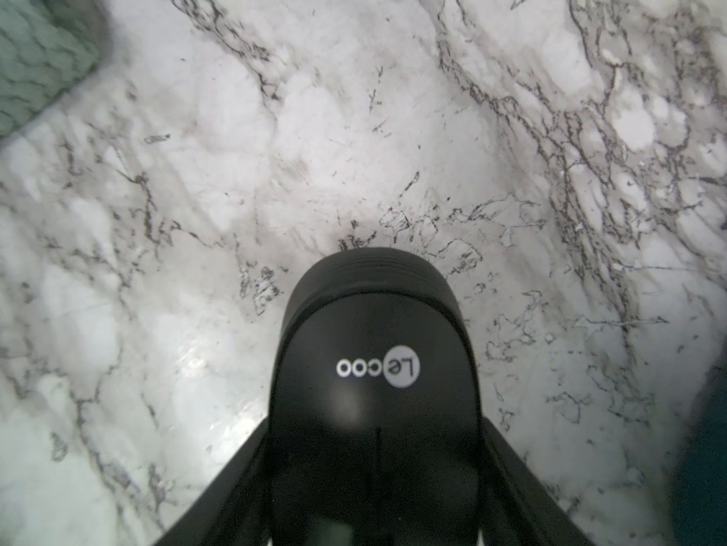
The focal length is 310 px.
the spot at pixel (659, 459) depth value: 0.126m
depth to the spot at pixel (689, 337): 0.132m
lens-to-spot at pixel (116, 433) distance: 0.126m
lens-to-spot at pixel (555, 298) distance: 0.133m
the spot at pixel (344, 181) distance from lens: 0.136m
